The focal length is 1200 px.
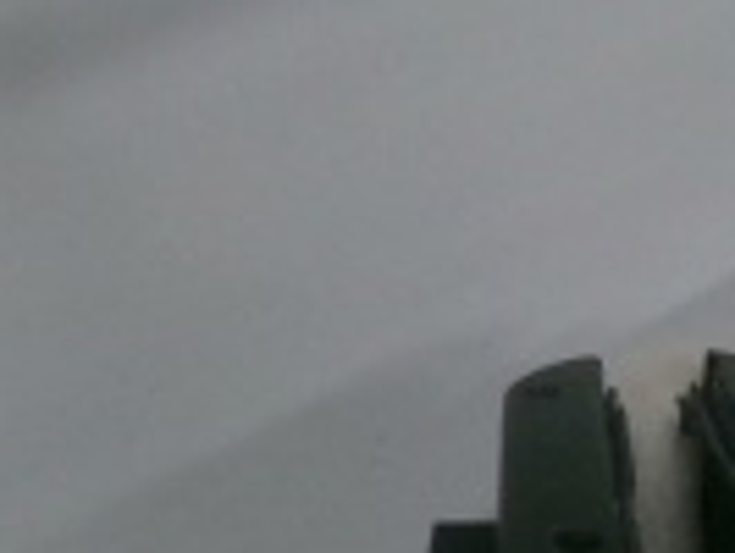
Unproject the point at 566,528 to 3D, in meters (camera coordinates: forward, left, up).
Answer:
(0.076, -0.013, -0.016)

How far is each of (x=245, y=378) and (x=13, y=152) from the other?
0.036 meters

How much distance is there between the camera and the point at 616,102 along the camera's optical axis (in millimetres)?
143

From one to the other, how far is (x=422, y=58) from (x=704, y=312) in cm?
4.5

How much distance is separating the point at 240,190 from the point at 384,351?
0.080 ft

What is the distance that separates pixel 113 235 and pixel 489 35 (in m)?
0.051

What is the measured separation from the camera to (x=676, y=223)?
0.134 meters

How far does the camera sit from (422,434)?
11.9 cm

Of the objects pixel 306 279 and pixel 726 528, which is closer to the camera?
pixel 726 528

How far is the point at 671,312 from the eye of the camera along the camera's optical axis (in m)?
0.128

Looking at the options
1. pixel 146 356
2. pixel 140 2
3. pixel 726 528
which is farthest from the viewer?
pixel 140 2

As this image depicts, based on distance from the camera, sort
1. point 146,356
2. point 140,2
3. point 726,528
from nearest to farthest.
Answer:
point 726,528
point 146,356
point 140,2

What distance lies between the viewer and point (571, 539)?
76mm

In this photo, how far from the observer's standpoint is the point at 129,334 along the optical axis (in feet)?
0.406

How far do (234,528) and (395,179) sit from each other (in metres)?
0.043

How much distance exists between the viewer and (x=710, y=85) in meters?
0.145

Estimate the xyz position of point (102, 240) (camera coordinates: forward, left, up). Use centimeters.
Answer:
(12.9, 2.7, 0.3)

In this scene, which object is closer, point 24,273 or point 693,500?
point 693,500

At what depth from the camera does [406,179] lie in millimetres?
135

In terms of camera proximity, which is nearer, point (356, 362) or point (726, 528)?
point (726, 528)

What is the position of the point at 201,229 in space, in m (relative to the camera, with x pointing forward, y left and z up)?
(0.130, 0.017, 0.005)

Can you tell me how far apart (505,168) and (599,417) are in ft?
0.173

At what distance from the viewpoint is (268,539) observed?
11.3 cm
